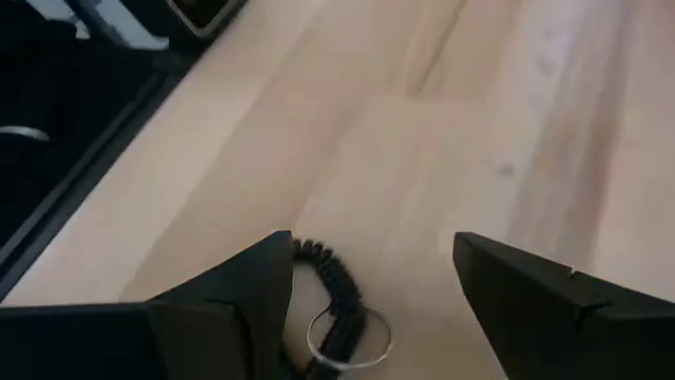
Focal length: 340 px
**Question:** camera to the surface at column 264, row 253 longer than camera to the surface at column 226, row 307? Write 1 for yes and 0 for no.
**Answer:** 1

